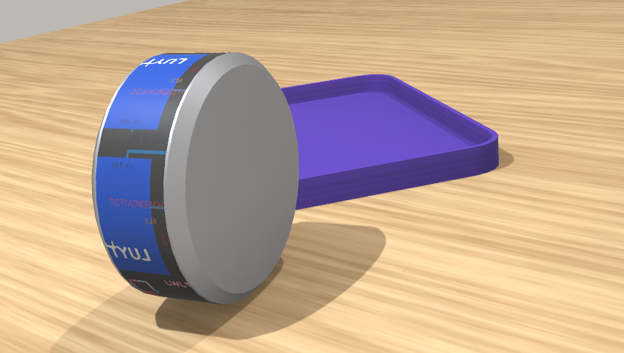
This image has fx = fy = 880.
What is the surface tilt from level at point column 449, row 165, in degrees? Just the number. 90
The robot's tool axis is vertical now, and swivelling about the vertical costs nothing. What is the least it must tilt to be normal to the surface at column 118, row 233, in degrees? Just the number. 84
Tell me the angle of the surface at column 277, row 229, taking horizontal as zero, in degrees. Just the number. 90
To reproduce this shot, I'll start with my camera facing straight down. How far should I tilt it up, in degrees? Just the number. 71
